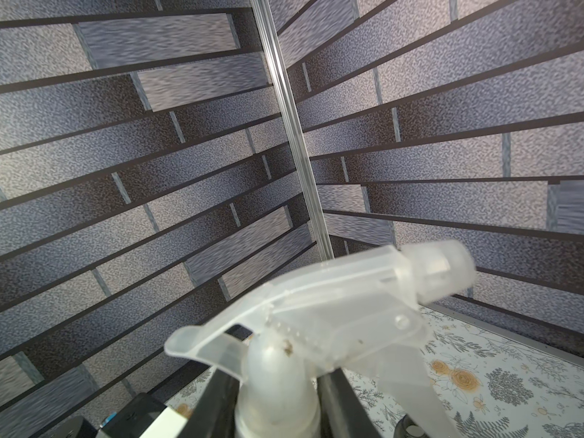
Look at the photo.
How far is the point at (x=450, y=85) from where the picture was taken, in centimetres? 46 centimetres.
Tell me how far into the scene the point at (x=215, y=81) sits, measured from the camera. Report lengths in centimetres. 64 centimetres.
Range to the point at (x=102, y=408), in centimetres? 55 centimetres.
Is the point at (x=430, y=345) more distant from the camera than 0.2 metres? Yes.
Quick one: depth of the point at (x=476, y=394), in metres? 0.44 metres.
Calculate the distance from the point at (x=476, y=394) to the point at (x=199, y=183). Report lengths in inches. 28 inches.
